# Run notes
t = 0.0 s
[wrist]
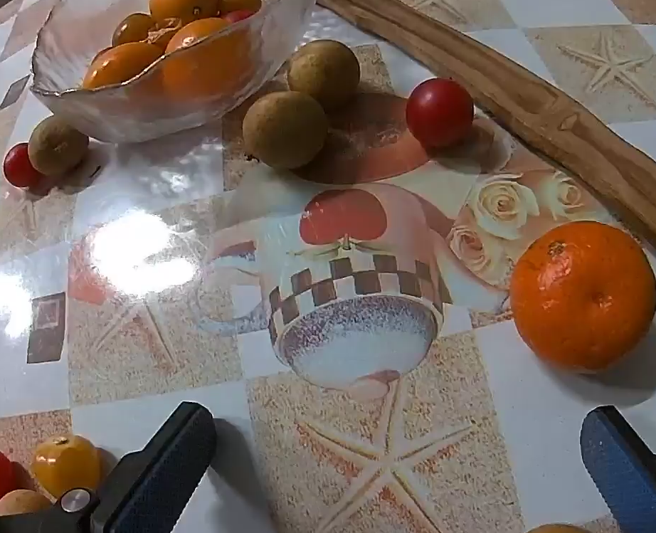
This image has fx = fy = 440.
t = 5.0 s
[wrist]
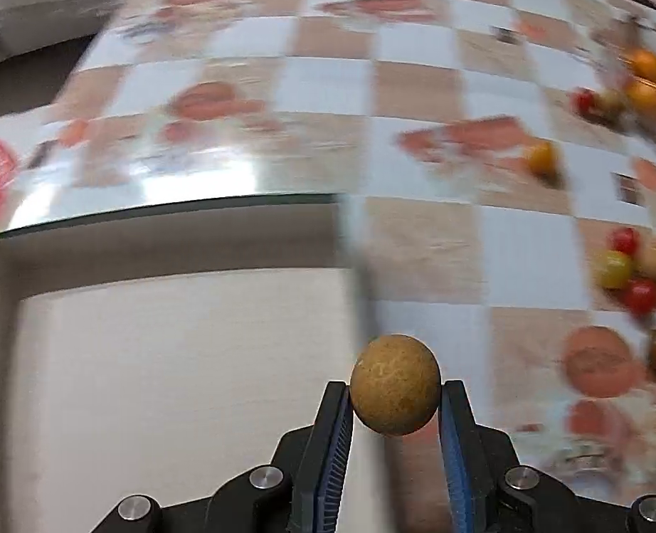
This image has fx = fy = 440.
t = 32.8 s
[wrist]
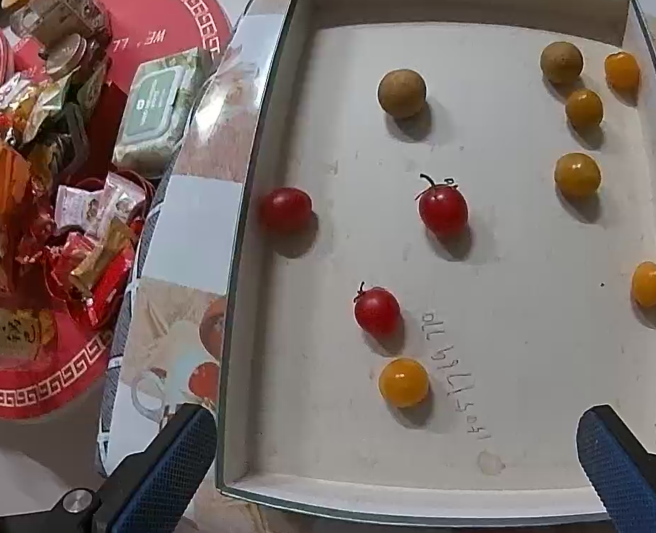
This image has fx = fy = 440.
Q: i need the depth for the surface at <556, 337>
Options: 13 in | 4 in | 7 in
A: 7 in
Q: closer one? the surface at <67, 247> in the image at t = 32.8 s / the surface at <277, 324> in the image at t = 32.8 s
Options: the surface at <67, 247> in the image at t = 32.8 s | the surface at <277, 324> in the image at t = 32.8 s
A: the surface at <277, 324> in the image at t = 32.8 s
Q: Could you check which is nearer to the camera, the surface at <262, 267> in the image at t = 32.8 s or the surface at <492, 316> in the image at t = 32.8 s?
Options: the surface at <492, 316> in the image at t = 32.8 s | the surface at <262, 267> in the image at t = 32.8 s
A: the surface at <492, 316> in the image at t = 32.8 s
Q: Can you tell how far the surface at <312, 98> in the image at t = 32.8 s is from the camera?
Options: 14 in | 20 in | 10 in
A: 10 in
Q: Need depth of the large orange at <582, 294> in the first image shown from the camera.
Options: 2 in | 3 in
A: 3 in
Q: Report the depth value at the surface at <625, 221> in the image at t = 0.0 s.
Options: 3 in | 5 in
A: 5 in
